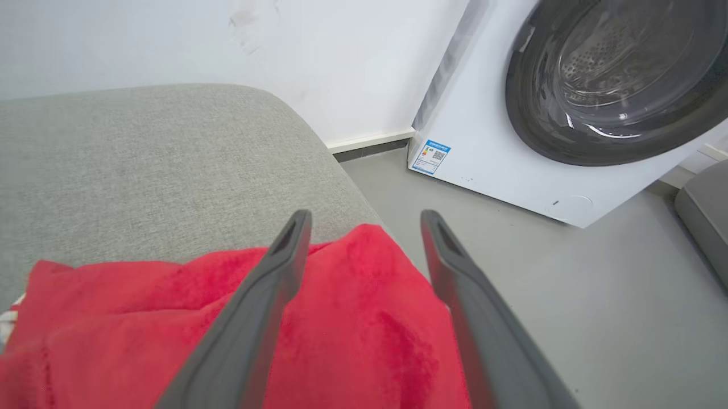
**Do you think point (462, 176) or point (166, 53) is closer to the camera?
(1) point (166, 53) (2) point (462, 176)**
1

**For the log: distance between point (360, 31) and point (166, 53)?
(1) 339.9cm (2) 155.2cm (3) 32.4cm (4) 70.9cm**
3

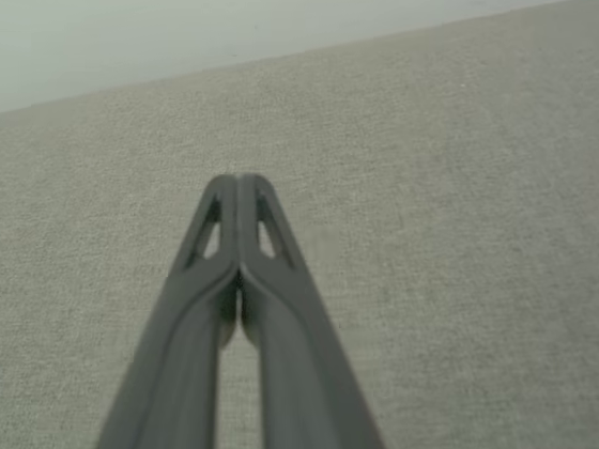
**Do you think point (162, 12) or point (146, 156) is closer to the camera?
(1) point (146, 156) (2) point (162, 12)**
1

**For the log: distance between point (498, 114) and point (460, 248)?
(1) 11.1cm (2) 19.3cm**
1

